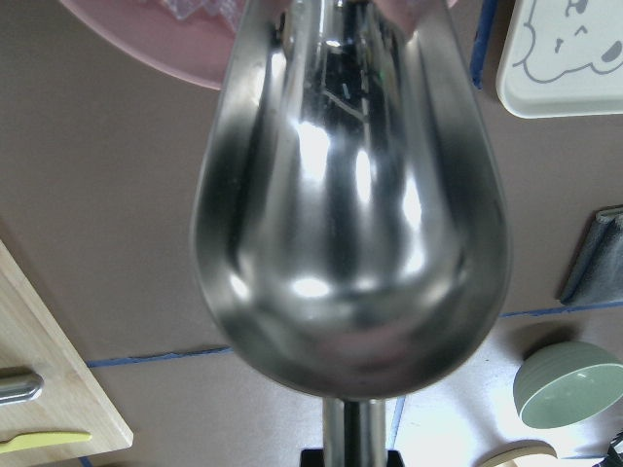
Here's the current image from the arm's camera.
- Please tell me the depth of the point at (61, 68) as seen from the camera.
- about 27.1 cm
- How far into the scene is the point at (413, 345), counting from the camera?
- about 11.1 cm
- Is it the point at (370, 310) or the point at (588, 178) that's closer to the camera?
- the point at (370, 310)
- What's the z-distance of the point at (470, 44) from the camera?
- about 29.9 cm
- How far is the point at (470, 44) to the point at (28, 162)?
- about 30.8 cm
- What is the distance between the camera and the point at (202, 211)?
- about 11.0 cm
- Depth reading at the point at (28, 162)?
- about 30.5 cm
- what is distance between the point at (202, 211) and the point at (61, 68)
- about 22.4 cm
